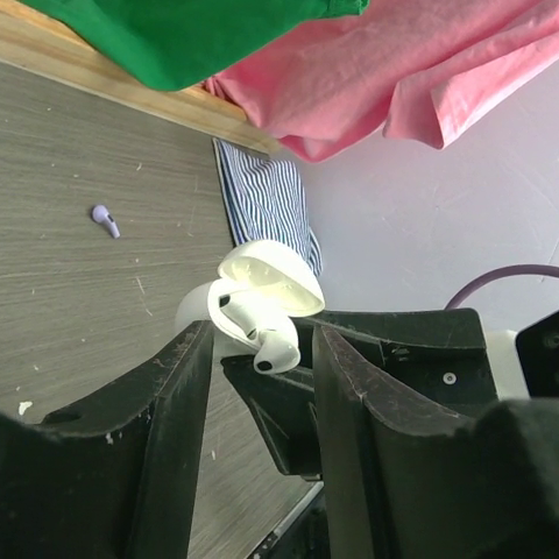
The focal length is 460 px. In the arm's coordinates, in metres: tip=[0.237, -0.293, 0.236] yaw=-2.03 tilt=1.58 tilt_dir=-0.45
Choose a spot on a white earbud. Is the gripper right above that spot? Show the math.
White earbud: at (262, 320)
Where the gripper would land: (246, 338)
Gap right in the picture ≈ 0.001 m
Gap up in the picture ≈ 0.006 m
Picture right, in the arm's axes = (cos(yaw), sin(yaw)) = (cos(-2.03), sin(-2.03)) = (-0.443, -0.896)
Picture up, in the arm's axes = (-sin(yaw), cos(yaw)) = (0.896, -0.443)
Move = gap right × picture right + gap up × picture up = 0.001 × (-0.443, -0.896) + 0.006 × (0.896, -0.443) = (0.005, -0.004) m
New position = tip + move = (0.237, -0.293) + (0.005, -0.004) = (0.242, -0.297) m
Distance to move = √(0.005² + (-0.004)²) = 0.006 m
Lined up (within 0.02 m)? 0.006 < 0.02, so yes
